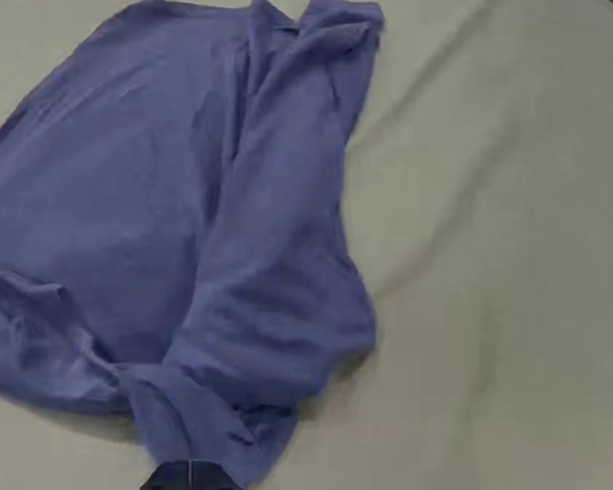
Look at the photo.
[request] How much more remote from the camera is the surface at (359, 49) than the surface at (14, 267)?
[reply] 16.2cm.
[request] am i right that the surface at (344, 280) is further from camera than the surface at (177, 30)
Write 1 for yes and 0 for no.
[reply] 0
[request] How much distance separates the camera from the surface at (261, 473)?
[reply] 20.3cm.
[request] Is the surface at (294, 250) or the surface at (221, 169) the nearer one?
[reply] The surface at (294, 250).
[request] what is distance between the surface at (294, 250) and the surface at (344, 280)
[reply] 3.7cm.
